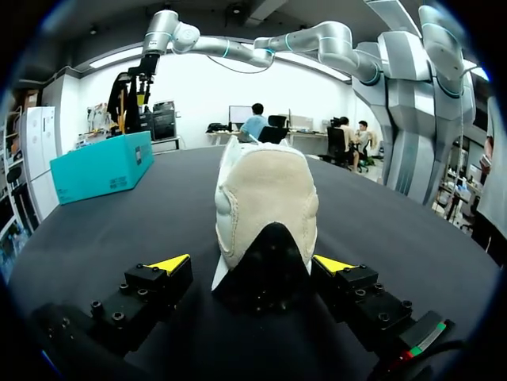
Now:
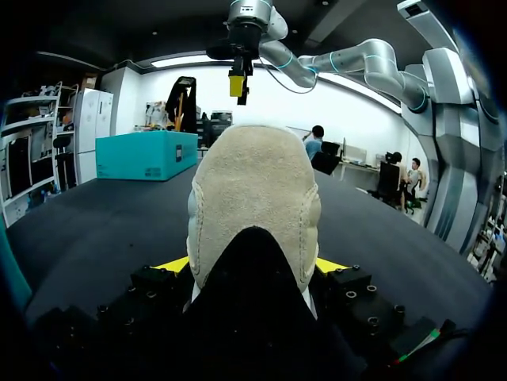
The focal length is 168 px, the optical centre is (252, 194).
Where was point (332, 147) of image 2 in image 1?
[278, 119]
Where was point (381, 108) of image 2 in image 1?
[327, 77]
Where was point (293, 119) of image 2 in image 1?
[236, 98]
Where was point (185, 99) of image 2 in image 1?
[126, 96]
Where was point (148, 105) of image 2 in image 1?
[89, 110]
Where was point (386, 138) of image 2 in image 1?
[331, 104]
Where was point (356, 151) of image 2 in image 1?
[301, 119]
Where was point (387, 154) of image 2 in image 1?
[333, 119]
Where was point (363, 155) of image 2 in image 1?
[309, 123]
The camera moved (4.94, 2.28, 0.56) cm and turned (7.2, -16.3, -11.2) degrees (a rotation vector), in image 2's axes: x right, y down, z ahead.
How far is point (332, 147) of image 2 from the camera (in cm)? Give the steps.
In image 1: (278, 119)
Lens distortion: too large to triangulate
Depth by eye ≈ 188.6 cm
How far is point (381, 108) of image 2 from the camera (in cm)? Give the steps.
In image 1: (327, 77)
Lens distortion: too large to triangulate
Depth by eye ≈ 282.5 cm
